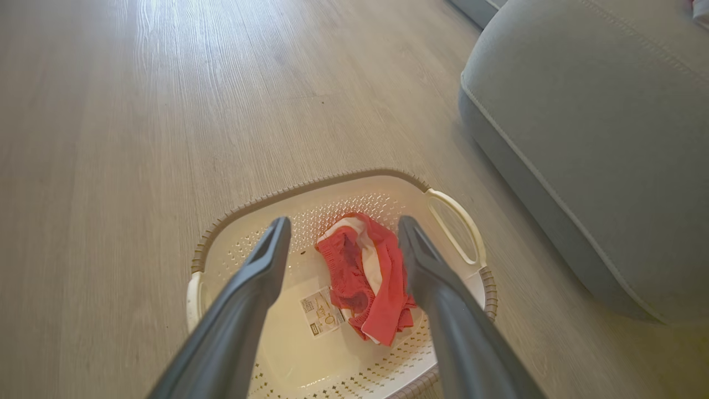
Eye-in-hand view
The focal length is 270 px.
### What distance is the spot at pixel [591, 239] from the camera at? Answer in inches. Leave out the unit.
15.8

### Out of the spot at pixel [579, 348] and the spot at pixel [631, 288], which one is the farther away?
spot at pixel [579, 348]

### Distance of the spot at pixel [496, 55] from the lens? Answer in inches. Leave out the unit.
19.3

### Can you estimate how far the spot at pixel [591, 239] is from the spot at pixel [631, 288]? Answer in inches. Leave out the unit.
3.2

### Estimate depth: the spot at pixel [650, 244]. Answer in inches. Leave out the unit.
13.3

